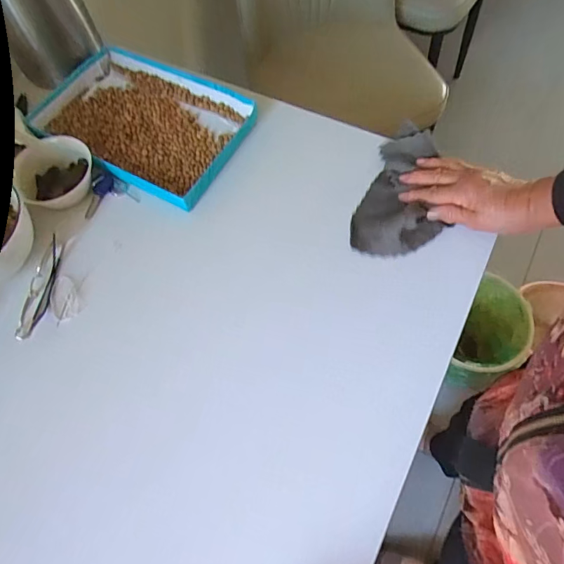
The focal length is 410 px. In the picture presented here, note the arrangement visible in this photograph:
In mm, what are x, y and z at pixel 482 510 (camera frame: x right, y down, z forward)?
(161, 183, 330)

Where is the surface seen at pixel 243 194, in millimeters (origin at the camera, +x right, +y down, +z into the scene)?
(-53, -122, 575)

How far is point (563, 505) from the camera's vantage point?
6.86 inches

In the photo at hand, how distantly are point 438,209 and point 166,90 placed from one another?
0.425 meters

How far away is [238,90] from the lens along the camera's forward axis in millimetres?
601

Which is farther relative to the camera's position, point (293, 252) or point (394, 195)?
point (293, 252)

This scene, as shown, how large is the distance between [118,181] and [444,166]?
426 millimetres

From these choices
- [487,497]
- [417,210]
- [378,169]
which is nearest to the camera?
[487,497]

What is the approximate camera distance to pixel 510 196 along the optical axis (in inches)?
18.05

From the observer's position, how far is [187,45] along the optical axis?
1093 mm

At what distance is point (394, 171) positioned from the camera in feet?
1.805

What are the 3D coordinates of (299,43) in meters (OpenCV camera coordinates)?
(0.043, -0.579, 1.000)

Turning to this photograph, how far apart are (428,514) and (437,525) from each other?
2.9 centimetres

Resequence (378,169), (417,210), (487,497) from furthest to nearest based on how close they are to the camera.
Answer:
(378,169)
(417,210)
(487,497)

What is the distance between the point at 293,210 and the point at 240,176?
8.7 cm

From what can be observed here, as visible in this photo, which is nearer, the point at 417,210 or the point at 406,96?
the point at 417,210

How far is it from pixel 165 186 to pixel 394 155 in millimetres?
311

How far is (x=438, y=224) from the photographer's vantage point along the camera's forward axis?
1.696ft

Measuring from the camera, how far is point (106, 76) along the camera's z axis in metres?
0.622

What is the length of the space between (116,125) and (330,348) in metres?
0.446

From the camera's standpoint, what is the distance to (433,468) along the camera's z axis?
1073 mm

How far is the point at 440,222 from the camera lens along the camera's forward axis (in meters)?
0.518
